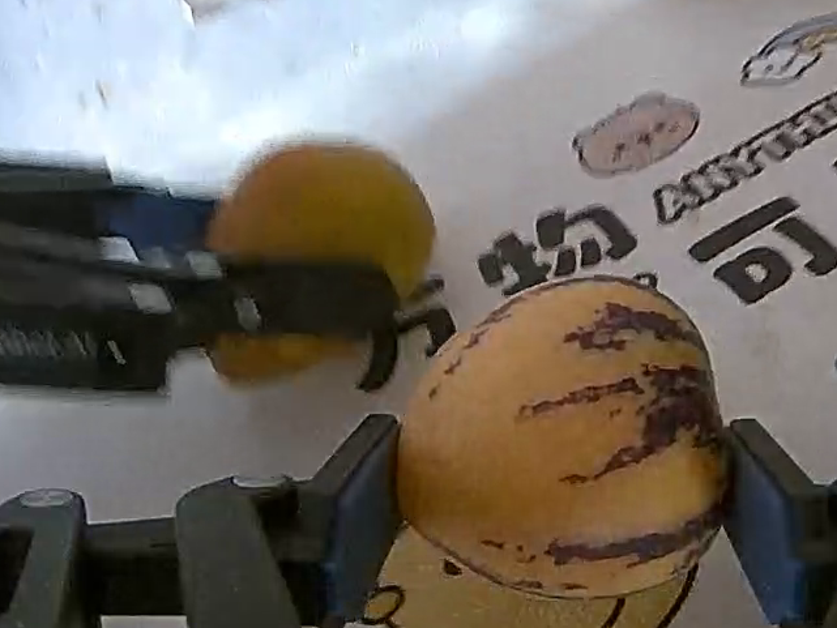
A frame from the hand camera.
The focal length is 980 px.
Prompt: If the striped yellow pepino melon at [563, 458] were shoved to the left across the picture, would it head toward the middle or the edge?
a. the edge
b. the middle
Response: b

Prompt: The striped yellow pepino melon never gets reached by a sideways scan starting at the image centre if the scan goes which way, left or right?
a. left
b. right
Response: a

